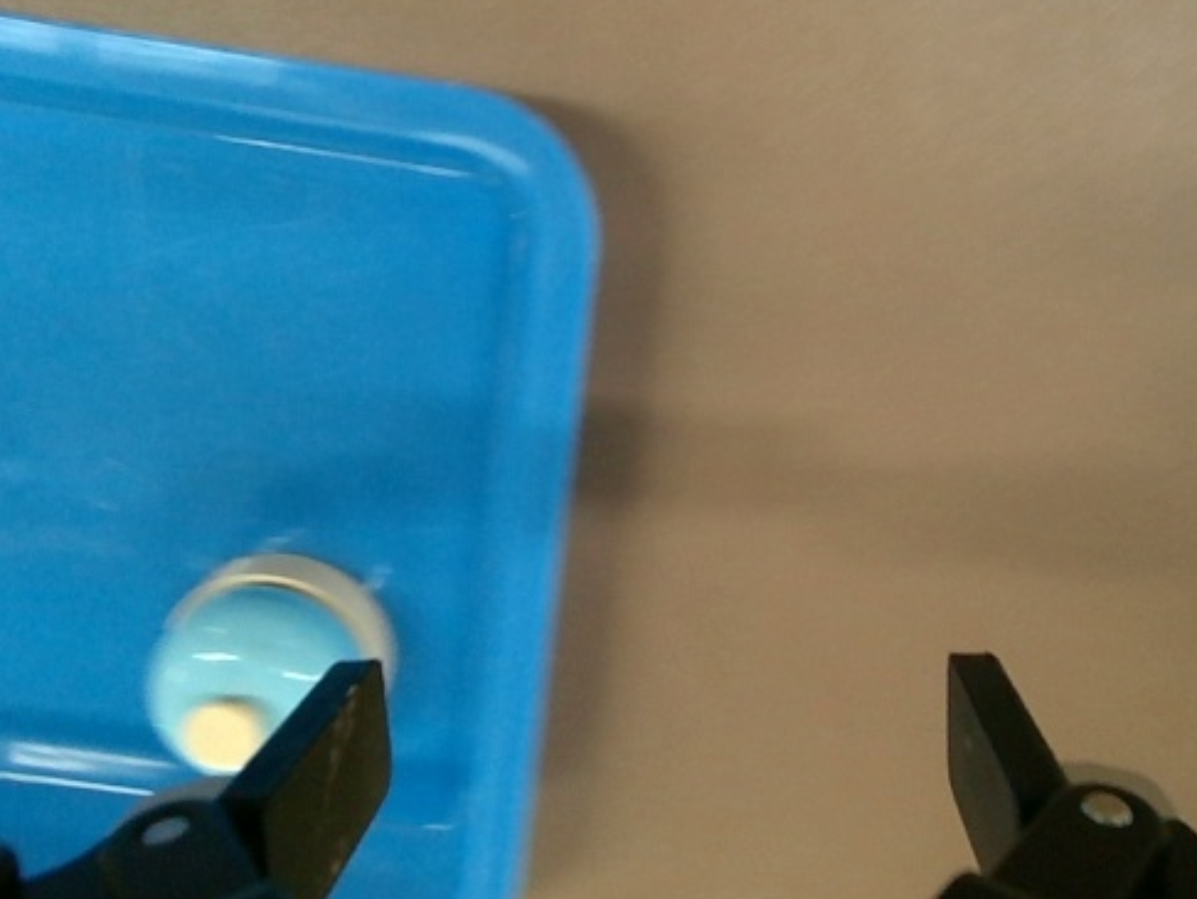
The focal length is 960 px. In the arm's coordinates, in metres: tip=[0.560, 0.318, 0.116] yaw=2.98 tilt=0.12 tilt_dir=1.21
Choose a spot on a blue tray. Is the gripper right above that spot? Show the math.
Blue tray: pixel (262, 299)
Where the gripper would land: (698, 438)
Offset right in the picture ≈ -0.122 m
Offset up in the picture ≈ 0.043 m
Picture right, in the arm's axes = (cos(yaw), sin(yaw)) = (cos(2.98), sin(2.98)) = (-0.987, 0.161)
Picture up, in the arm's axes = (-sin(yaw), cos(yaw)) = (-0.161, -0.987)
Move = offset right × picture right + offset up × picture up = -0.122 × (-0.987, 0.161) + 0.043 × (-0.161, -0.987) = (0.113, -0.062) m
New position = tip + move = (0.560, 0.318) + (0.113, -0.062) = (0.673, 0.256) m
Length of the move = √(0.113² + (-0.062)²) = 0.129 m
Lined up (within 0.02 m)? 0.129 ≥ 0.02, so no
